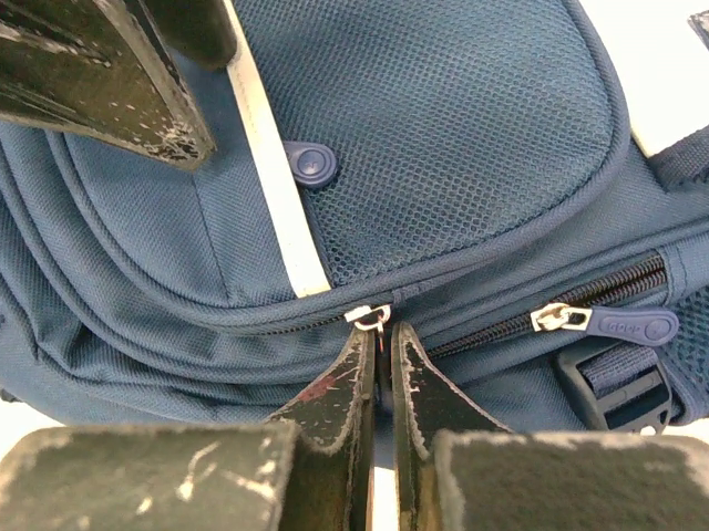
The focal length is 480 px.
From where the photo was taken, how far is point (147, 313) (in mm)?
142

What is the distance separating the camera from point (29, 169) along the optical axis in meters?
0.15

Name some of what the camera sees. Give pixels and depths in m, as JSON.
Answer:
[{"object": "strap buckle", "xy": [623, 382], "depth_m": 0.144}, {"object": "metal slider", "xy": [370, 315], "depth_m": 0.127}]

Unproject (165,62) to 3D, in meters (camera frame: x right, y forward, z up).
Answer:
(-0.041, 0.110, 0.045)

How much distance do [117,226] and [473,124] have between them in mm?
103

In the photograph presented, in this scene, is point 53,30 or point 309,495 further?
point 53,30

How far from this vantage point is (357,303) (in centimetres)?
12.5

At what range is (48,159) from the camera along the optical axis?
151mm

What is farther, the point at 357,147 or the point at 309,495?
the point at 357,147

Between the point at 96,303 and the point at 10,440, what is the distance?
106 mm

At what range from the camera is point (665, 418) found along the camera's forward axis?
0.475 feet

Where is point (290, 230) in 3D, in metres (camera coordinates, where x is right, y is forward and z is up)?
(-0.016, 0.129, 0.009)

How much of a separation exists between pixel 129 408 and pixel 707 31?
0.21m

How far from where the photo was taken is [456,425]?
0.07 m

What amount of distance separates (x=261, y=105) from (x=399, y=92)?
4.0 cm

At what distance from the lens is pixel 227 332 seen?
0.13m

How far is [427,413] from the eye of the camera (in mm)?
81

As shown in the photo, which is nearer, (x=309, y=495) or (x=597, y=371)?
(x=309, y=495)
